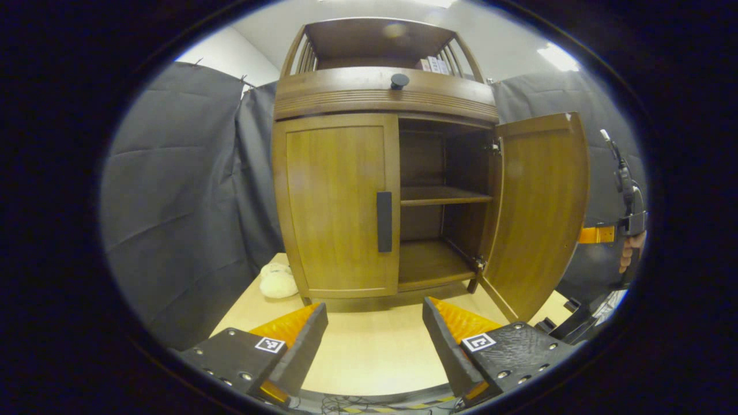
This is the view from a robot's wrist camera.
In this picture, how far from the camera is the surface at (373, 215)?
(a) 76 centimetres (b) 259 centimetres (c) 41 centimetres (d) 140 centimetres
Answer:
c
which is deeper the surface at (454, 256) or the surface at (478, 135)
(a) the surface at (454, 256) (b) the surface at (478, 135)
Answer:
a
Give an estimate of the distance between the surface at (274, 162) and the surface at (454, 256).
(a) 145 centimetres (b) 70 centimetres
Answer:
b
